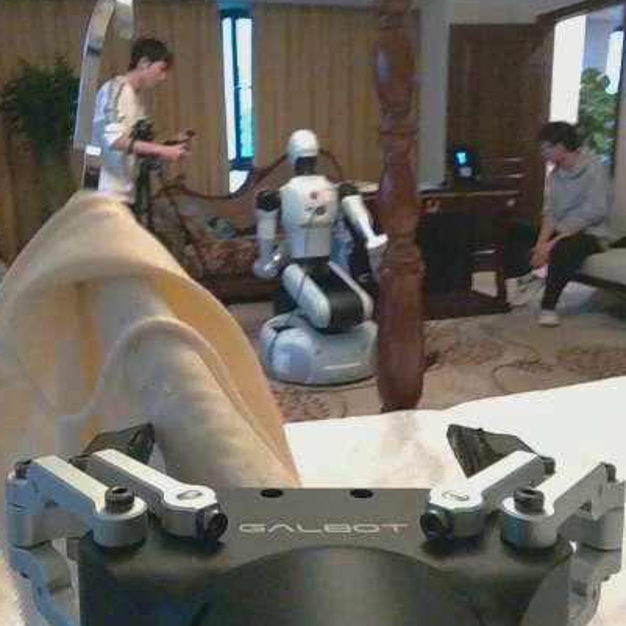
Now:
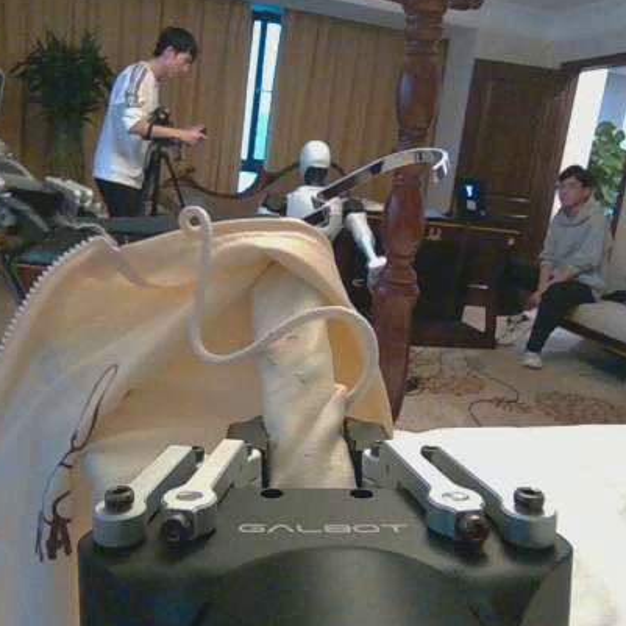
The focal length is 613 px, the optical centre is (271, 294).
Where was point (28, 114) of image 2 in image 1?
[12, 145]
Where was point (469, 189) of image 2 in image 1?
[461, 156]
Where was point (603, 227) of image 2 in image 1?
[602, 175]
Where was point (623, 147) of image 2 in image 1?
[610, 92]
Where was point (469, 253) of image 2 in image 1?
[470, 220]
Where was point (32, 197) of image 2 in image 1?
moved
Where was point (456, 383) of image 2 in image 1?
[475, 351]
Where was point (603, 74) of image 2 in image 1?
[581, 20]
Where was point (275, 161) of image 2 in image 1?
[264, 156]
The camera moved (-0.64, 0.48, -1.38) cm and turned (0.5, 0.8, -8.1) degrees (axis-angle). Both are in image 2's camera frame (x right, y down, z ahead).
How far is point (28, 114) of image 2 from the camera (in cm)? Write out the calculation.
In image 1: (12, 145)
Lens distortion: small
Corrected for the turn = (12, 145) rotated by (-0.5, -0.8, 8.1) degrees = (26, 114)
Disparity in x = 26 - 28 = -2 px, too small to triangulate
Depth by eye ≈ 468.4 cm
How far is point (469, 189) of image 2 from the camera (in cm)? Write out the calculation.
In image 1: (461, 156)
Lens distortion: small
Corrected for the turn = (461, 156) rotated by (-0.5, -0.8, 8.1) degrees = (468, 190)
Disparity in x = 468 - 469 = -1 px, too small to triangulate
Depth by eye ≈ 382.3 cm
